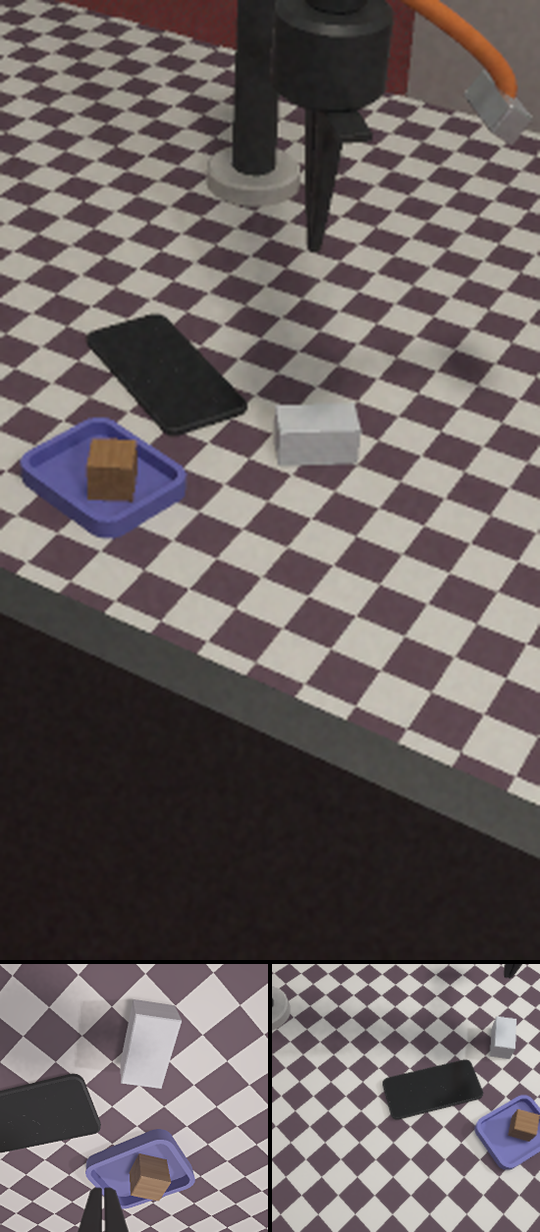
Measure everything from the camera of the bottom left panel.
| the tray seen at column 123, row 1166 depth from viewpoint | 14 in. |
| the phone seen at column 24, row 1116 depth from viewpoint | 12 in. |
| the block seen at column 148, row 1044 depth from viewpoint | 9 in. |
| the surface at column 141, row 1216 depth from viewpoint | 17 in. |
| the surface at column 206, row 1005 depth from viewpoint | 10 in. |
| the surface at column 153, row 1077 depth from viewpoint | 10 in. |
